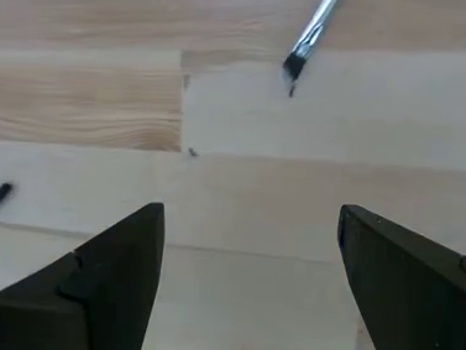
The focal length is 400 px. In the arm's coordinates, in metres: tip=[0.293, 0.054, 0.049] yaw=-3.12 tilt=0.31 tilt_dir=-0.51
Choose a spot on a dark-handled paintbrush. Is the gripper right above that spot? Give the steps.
Dark-handled paintbrush: at (296, 61)
Going straight down, the gripper lands at: (282, 167)
Offset right in the picture ≈ 0.004 m
Offset up in the picture ≈ 0.044 m
Picture right, in the arm's axes = (cos(yaw), sin(yaw)) = (cos(-3.12), sin(-3.12)) = (-1.000, -0.022)
Picture up, in the arm's axes = (-sin(yaw), cos(yaw)) = (0.022, -1.000)
Move = offset right * picture right + offset up * picture up = 0.004 * (-1.000, -0.022) + 0.044 * (0.022, -1.000) = (-0.003, -0.044) m
New position = tip + move = (0.293, 0.054) + (-0.003, -0.044) = (0.290, 0.010) m
Distance to move = sqrt((-0.003)^2 + (-0.044)^2) = 0.044 m
Lined up (within 0.02 m)? 0.044 >= 0.02, so no
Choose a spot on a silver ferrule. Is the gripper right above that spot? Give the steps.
Silver ferrule: at (312, 32)
Going straight down, the gripper lands at: (282, 167)
Offset right in the picture ≈ 0.009 m
Offset up in the picture ≈ 0.055 m
Picture right, in the arm's axes = (cos(yaw), sin(yaw)) = (cos(-3.12), sin(-3.12)) = (-1.000, -0.022)
Picture up, in the arm's axes = (-sin(yaw), cos(yaw)) = (0.022, -1.000)
Move = offset right * picture right + offset up * picture up = 0.009 * (-1.000, -0.022) + 0.055 * (0.022, -1.000) = (-0.008, -0.055) m
New position = tip + move = (0.293, 0.054) + (-0.008, -0.055) = (0.285, -0.001) m
Distance to move = sqrt((-0.008)^2 + (-0.055)^2) = 0.056 m
Lined up (within 0.02 m)? 0.056 >= 0.02, so no
